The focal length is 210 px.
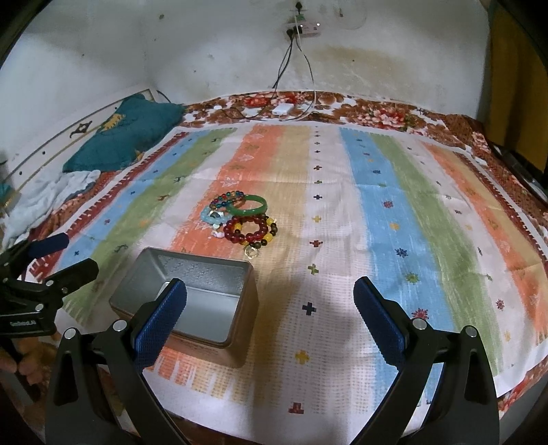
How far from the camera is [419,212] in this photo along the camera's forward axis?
33.9cm

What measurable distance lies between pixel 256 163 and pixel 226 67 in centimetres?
83.3

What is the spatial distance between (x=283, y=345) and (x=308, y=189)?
29.9 centimetres

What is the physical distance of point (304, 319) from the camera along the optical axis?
0.690ft

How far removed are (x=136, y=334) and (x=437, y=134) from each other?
1106 millimetres

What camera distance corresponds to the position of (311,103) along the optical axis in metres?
0.873

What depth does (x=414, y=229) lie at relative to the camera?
31.0cm

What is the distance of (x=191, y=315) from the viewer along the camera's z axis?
0.226 m

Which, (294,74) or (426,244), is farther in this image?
(294,74)

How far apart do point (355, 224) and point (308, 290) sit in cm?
15.0

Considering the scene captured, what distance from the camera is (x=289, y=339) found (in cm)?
19.3

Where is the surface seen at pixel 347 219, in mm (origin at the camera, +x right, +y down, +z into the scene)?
(125, -9, 338)

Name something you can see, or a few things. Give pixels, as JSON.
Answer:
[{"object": "small clear charm", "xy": [252, 253]}]

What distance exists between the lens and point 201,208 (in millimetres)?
388

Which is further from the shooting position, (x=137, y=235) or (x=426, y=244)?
(x=137, y=235)

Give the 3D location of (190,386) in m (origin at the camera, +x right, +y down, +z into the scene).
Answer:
(-0.084, 0.167, 0.157)

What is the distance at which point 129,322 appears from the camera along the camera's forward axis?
6.3 centimetres

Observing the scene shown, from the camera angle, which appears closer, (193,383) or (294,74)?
(193,383)
